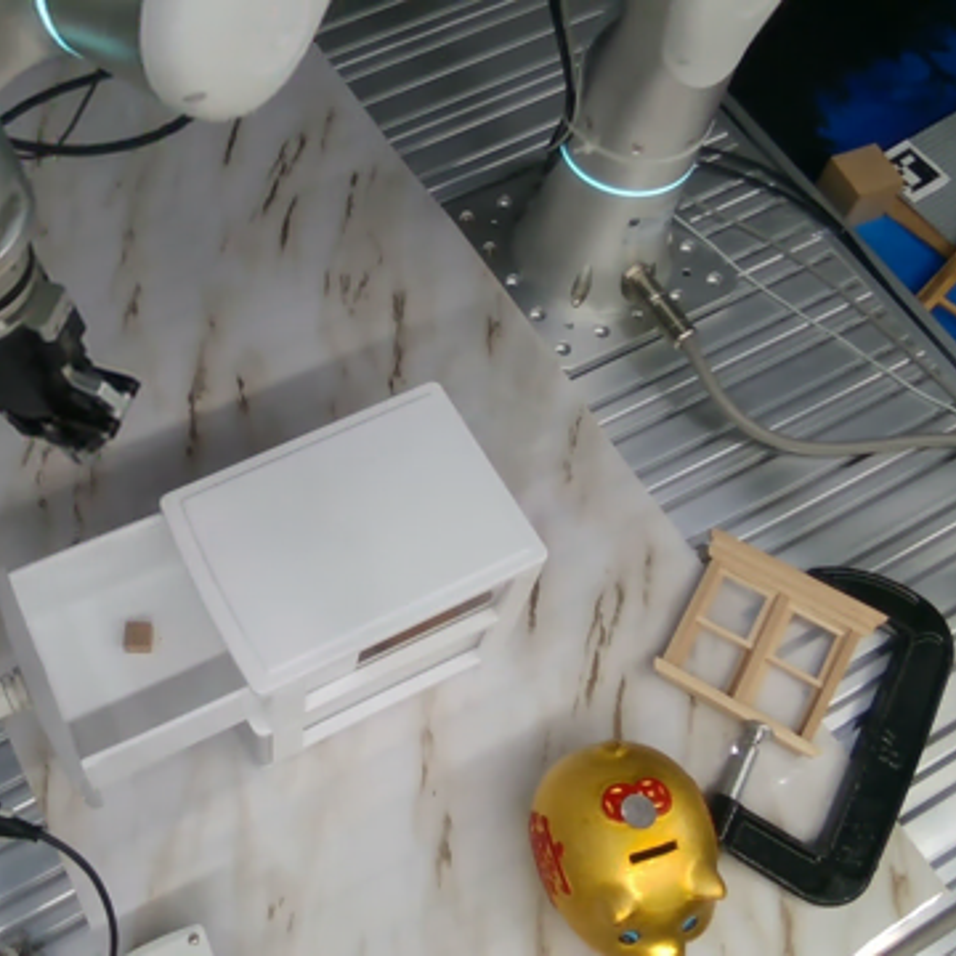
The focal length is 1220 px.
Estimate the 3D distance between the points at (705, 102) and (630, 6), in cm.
11.0
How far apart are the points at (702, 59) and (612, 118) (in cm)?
9.5
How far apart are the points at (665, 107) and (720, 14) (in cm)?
10.3
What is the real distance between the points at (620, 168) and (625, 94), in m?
0.078
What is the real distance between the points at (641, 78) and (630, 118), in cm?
4.1
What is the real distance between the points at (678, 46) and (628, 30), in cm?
5.0
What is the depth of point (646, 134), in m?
1.014
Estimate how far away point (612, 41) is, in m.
0.977
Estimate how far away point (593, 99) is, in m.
1.021
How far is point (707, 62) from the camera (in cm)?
94.4
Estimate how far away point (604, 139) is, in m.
1.037
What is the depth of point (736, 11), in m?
0.900
